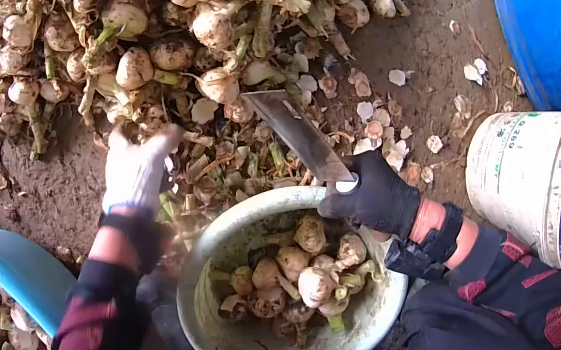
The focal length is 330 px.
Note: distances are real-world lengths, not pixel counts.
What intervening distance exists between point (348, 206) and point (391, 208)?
0.042m

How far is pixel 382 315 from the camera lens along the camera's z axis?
1.527 feet

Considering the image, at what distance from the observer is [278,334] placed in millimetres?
510

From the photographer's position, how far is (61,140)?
44.4 cm

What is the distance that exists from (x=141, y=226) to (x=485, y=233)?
1.202 feet

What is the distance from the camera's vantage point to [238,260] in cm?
50.3

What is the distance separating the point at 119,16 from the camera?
1.027 ft

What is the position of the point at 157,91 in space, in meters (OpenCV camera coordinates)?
(-0.167, -0.118, 0.417)

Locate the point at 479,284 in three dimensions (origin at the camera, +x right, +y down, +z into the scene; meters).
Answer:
(0.200, 0.101, 0.262)

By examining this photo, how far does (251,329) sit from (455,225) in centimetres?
38.5

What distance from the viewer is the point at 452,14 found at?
0.498 metres

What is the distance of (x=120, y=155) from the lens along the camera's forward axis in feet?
1.124

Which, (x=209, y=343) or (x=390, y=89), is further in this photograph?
(x=390, y=89)

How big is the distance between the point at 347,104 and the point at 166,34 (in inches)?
11.56

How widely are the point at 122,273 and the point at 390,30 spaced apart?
0.537m

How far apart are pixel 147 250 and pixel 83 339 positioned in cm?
13.7

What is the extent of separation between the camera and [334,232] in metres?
0.512

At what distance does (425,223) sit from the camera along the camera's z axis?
29.2cm

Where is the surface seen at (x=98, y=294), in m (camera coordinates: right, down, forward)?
(-0.171, 0.116, 0.262)
